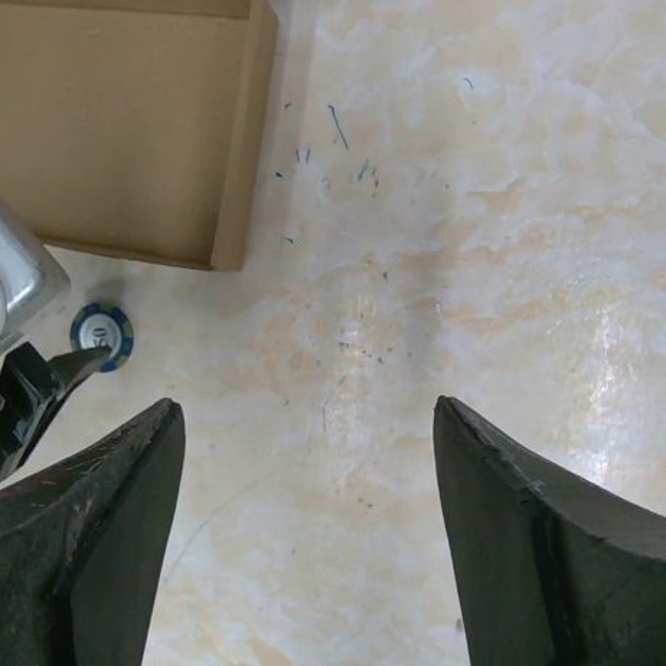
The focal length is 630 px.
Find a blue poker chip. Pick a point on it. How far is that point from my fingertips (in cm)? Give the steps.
Where the fingertips would meet: pixel (308, 410), depth ≈ 14.9 cm
Blue poker chip: pixel (101, 327), depth ≈ 35.1 cm
Ahead = object depth - fingertip depth = 35.1 - 14.9 = 20.2 cm
Right of the fingertips ≈ -12.2 cm
Down from the fingertips ≈ -1.8 cm
Total distance = sqrt(ahead^2 + right^2 + down^2) = sqrt(20.2^2 + (-12.2)^2 + (-1.8)^2) = 23.7 cm
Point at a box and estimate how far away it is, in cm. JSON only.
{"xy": [84, 78], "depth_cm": 34.5}
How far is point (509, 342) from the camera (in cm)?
30.3
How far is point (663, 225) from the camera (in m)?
0.284
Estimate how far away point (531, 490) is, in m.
0.090
